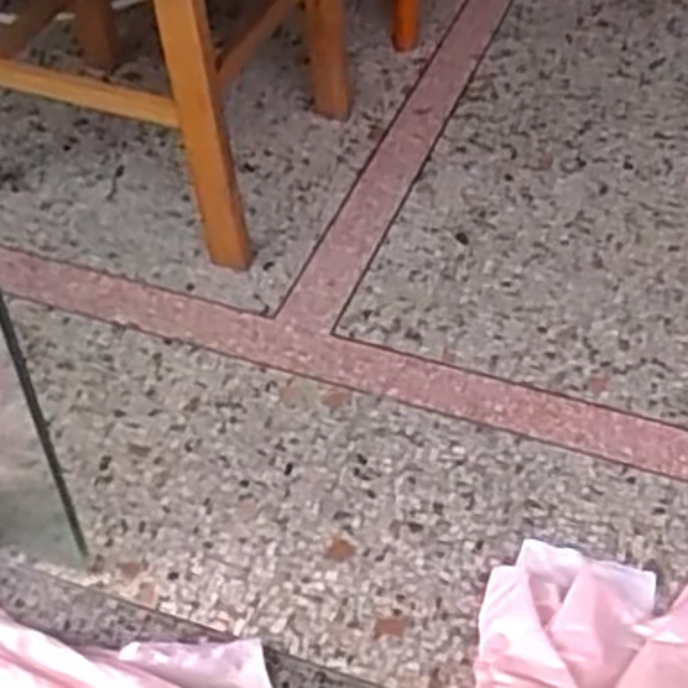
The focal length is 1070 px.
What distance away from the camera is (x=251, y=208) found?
129.1cm

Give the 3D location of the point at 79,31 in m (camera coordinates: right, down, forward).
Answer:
(-0.367, -0.437, 1.498)

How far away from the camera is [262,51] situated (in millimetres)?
1471

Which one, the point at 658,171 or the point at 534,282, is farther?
the point at 658,171

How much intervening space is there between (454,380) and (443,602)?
0.819 feet

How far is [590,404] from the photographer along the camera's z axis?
3.569 ft

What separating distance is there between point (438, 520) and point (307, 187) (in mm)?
497

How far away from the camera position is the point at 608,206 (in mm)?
1273

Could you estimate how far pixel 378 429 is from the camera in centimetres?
107.2

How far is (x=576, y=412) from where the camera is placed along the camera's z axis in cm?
108.2

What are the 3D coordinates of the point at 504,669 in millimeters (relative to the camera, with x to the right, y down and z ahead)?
(132, 266, 879)

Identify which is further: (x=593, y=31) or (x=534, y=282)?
(x=593, y=31)

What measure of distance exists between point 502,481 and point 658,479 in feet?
0.497

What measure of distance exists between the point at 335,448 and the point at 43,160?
23.00 inches

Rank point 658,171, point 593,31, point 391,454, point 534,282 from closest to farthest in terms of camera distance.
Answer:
point 391,454
point 534,282
point 658,171
point 593,31

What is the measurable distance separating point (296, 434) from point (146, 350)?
19.6 cm

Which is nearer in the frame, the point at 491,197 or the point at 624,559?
the point at 624,559

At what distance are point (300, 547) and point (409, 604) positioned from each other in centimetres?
11.4

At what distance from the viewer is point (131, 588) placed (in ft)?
3.160

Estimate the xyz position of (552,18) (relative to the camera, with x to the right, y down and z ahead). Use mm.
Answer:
(304, -473, 1515)

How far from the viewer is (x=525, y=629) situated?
90.7cm

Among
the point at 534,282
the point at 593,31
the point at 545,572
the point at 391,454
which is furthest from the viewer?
the point at 593,31

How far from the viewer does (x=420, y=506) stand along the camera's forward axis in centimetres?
101.5
